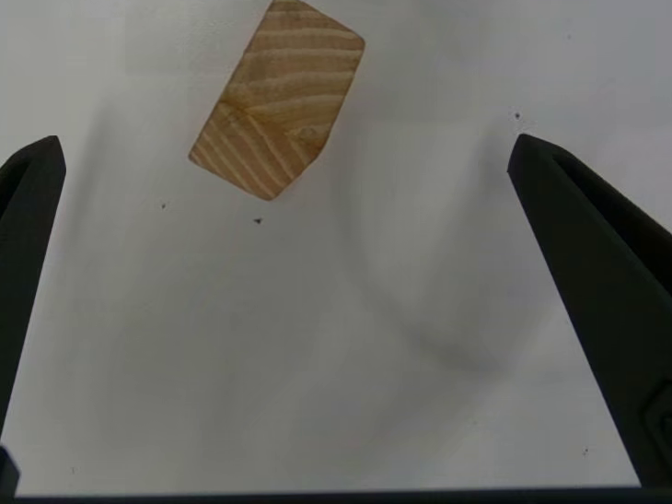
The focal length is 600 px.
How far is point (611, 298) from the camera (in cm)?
8.9
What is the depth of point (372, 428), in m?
0.177
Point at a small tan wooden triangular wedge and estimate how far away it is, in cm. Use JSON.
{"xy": [273, 115], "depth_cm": 12.7}
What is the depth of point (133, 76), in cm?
14.8
